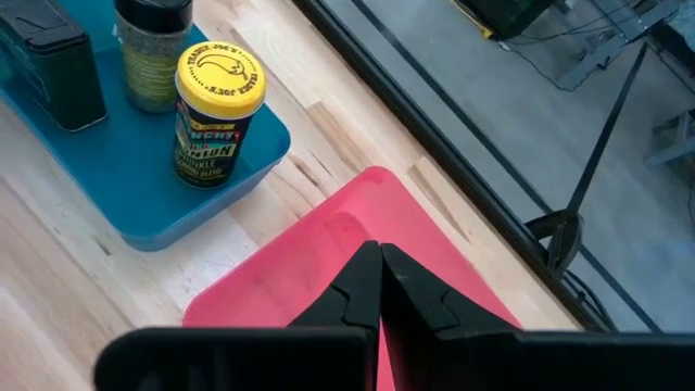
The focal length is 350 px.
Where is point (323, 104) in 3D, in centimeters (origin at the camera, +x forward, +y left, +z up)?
(37.3, 2.7, 9.8)

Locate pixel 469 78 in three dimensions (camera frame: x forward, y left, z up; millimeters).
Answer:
(2126, -728, 717)

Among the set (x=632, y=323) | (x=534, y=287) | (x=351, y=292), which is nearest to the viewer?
(x=351, y=292)

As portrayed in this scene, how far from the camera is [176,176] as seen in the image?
0.276 m

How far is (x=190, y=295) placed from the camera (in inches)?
9.75

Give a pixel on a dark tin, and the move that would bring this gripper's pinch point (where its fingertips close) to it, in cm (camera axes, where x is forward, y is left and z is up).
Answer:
[49, 65], offset (9.3, 18.3, 9.4)

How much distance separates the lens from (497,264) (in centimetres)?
39.1

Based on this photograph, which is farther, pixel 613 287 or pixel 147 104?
pixel 613 287

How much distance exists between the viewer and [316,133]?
35.5 cm

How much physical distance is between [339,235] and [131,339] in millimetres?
286

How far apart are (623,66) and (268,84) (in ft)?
13.541

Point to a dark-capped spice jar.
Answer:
[150, 49]

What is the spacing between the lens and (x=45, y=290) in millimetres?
215

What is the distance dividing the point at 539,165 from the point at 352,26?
132.1cm

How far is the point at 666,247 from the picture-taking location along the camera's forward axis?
229.4cm

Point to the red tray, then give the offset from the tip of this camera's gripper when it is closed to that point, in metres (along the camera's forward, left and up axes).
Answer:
(326, 261), offset (0.195, 0.030, -0.036)

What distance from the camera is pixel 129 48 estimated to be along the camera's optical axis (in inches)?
9.19

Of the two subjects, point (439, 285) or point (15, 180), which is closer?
point (439, 285)

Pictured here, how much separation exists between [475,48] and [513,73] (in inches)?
12.71

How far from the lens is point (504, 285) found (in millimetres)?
383
